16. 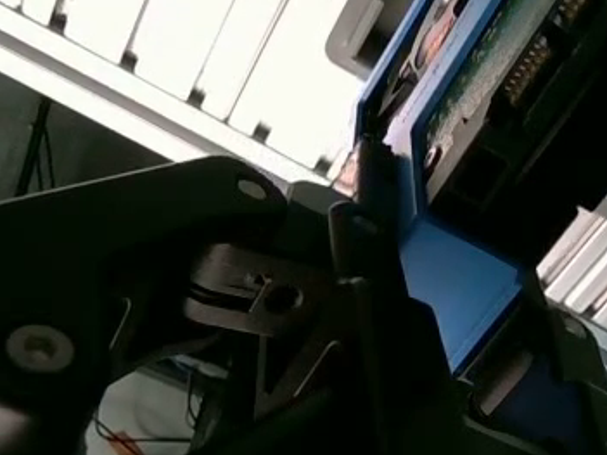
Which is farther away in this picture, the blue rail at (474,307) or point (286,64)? point (286,64)
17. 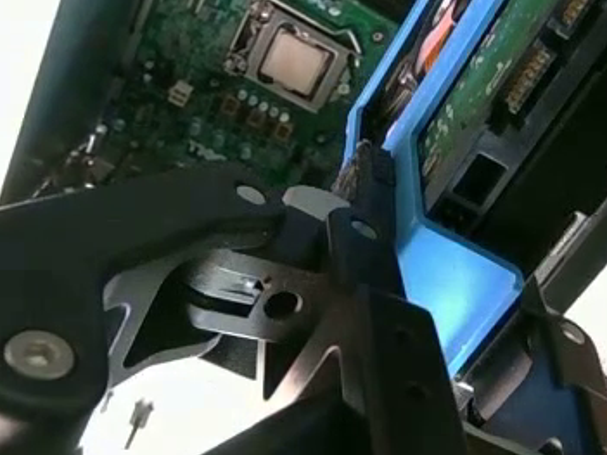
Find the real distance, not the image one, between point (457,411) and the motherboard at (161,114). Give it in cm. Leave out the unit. 40.3
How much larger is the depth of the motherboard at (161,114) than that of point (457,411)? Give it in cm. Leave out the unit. 37.7
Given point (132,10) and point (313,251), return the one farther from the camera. point (132,10)
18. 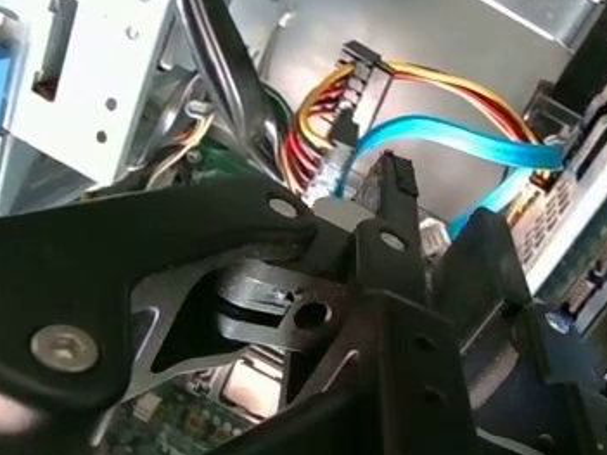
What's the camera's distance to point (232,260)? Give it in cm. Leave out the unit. 10.4
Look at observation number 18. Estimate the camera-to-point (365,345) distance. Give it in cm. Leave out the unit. 9.2
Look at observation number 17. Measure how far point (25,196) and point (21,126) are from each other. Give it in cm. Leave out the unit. 7.2
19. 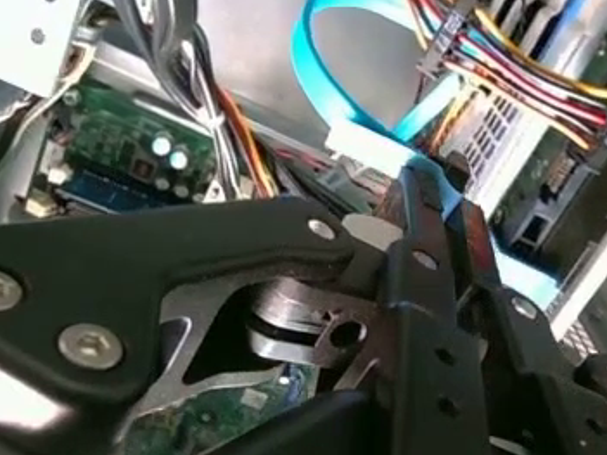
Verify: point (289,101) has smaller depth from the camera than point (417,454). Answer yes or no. No
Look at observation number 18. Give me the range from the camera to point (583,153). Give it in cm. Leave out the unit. 21.1
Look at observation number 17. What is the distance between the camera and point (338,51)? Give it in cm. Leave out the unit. 42.2
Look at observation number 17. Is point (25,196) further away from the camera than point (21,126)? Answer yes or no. Yes
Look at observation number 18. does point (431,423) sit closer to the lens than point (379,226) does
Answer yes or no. Yes
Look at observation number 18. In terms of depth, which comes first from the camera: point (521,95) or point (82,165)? point (82,165)
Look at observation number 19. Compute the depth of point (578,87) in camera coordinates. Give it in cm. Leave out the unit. 16.9
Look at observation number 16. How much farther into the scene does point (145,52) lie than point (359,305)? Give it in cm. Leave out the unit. 28.9
